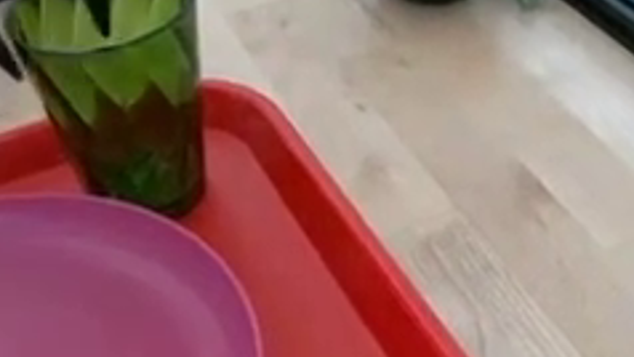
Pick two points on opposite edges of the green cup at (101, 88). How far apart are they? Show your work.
Physical size ≈ 7.5 cm
Edge pixels: (39, 92), (199, 84)
Apparent size = √((199 − 39)² + (92 − 84)²) = 160 px
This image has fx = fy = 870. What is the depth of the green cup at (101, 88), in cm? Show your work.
Distance from the camera = focal length × physical size / apparent size = 870 × 7.5 / 160 = 40.8 cm
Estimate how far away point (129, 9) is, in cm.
42.6
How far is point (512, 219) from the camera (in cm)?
43.7
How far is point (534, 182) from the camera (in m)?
0.454
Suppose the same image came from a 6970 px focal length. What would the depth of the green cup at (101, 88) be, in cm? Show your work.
Distance from the camera = focal length × physical size / apparent size = 6970 × 7.5 / 160 = 326.7 cm
